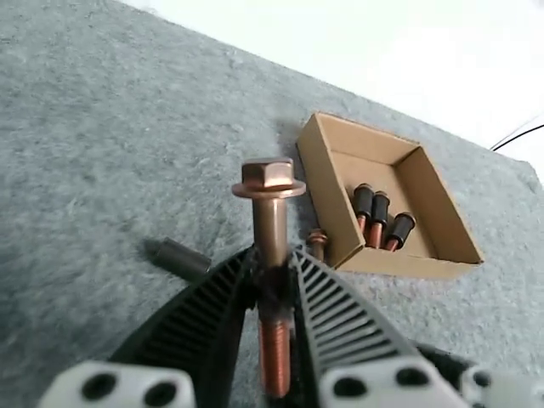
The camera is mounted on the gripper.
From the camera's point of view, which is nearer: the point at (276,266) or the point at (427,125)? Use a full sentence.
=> Out of the point at (276,266) and the point at (427,125), closest to the camera is the point at (276,266).
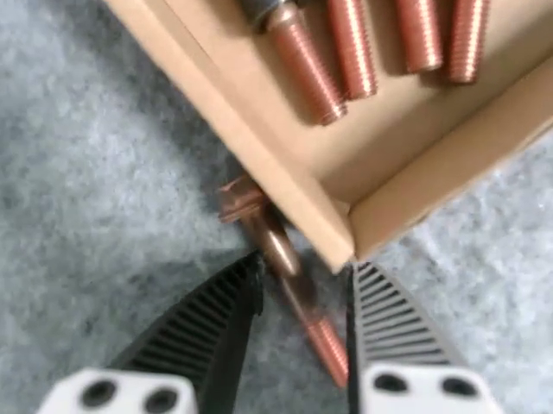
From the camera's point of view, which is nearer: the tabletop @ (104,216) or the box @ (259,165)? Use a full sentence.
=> Out of the tabletop @ (104,216) and the box @ (259,165), closest to the camera is the box.
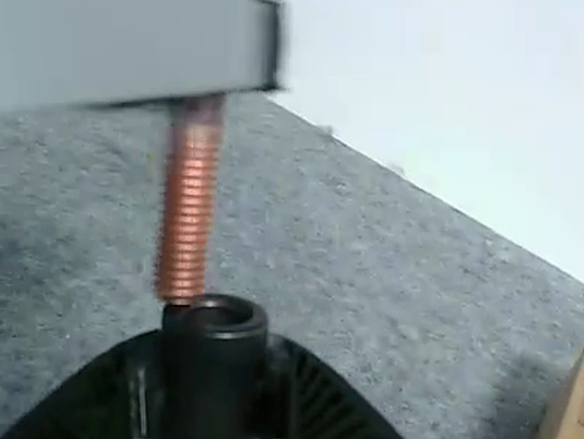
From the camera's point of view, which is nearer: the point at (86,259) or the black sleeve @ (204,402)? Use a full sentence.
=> Out of the point at (86,259) and the black sleeve @ (204,402), closest to the camera is the black sleeve @ (204,402).
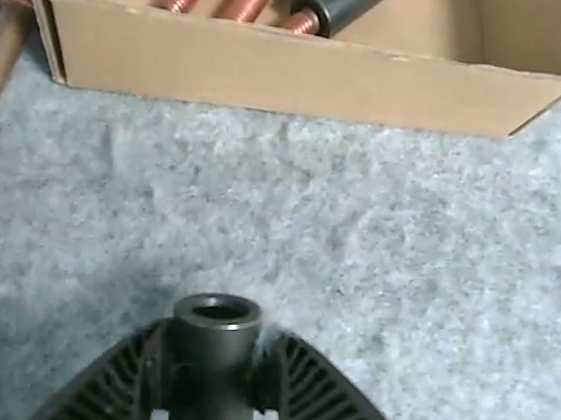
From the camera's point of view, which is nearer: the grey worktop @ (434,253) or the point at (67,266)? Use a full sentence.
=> Out of the grey worktop @ (434,253) and the point at (67,266), closest to the camera is the point at (67,266).
